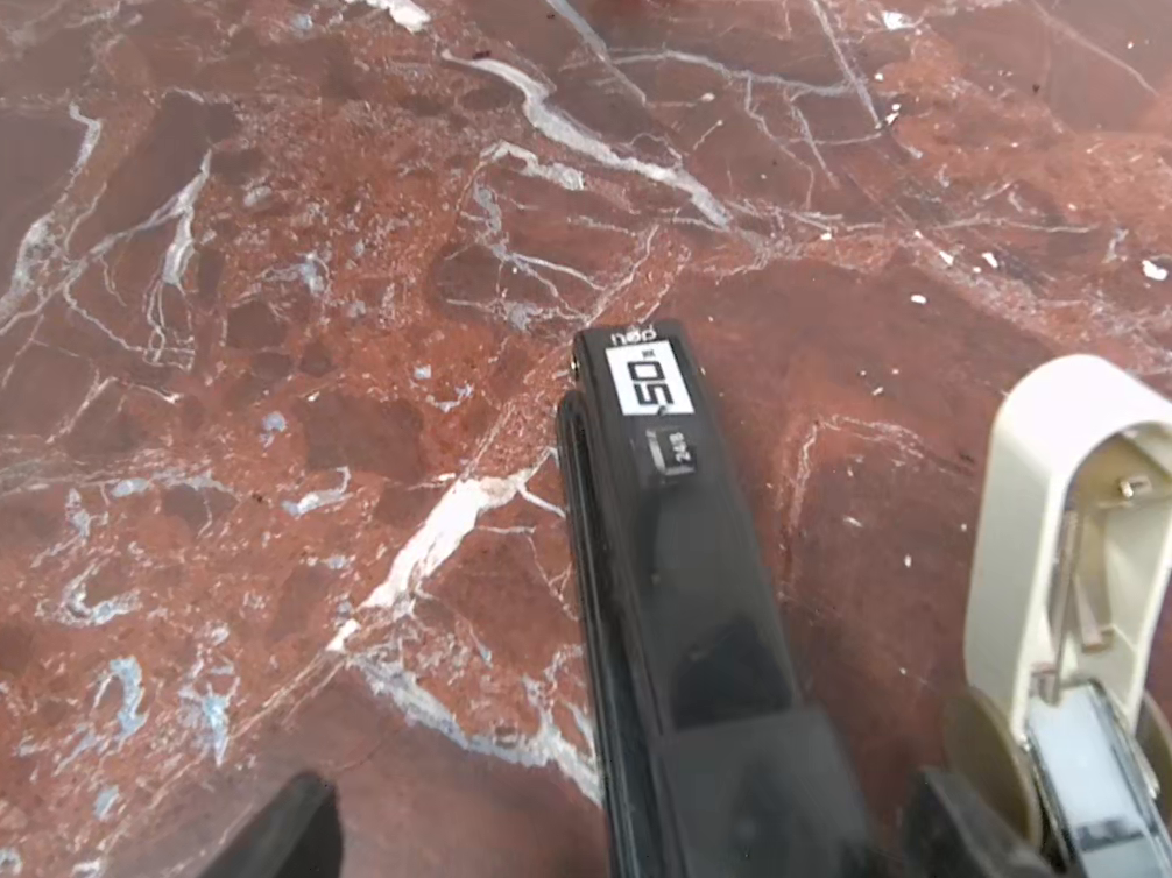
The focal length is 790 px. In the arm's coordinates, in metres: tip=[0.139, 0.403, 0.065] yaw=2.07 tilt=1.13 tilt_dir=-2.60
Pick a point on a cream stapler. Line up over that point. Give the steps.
Cream stapler: at (1085, 526)
Where the gripper would land: (631, 870)
Gap right in the picture: about 0.075 m
Gap up in the picture: about 0.037 m
Picture right, in the arm's axes = (cos(yaw), sin(yaw)) = (cos(2.07), sin(2.07)) = (-0.479, 0.878)
Picture up, in the arm's axes = (-sin(yaw), cos(yaw)) = (-0.878, -0.479)
Move = gap right * picture right + gap up * picture up = 0.075 * (-0.479, 0.878) + 0.037 * (-0.878, -0.479) = (-0.068, 0.048) m
Goal = tip + move = (0.139, 0.403) + (-0.068, 0.048) = (0.071, 0.451) m
Length of the move = sqrt((-0.068)^2 + 0.048^2) = 0.083 m
Lined up already (within 0.02 m)? 0.083 >= 0.02, so no
